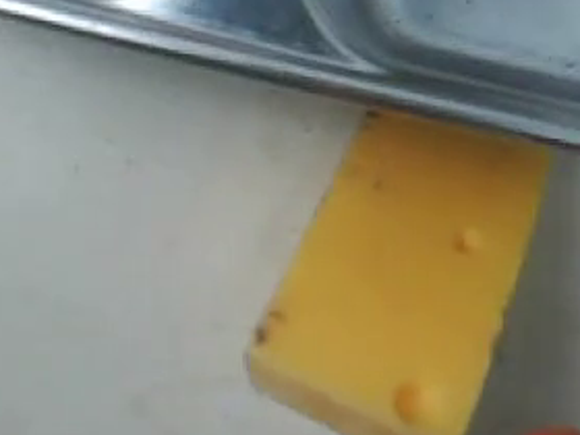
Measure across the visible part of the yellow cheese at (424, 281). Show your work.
Physical span ~ 3.3 cm
Edges: (313, 225), (502, 320)
Span in pixels = sqrt((502 - 313)**2 + (320 - 225)**2) = 212 px
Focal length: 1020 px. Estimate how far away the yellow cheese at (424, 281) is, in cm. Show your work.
Distance = focal length * physical span / span in pixels = 1020 * 3.3 / 212 = 15.9 cm
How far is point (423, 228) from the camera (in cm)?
16.4
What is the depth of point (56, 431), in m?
0.196
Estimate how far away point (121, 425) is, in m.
0.195
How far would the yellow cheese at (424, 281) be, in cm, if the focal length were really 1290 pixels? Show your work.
Distance = focal length * physical span / span in pixels = 1290 * 3.3 / 212 = 20.1 cm
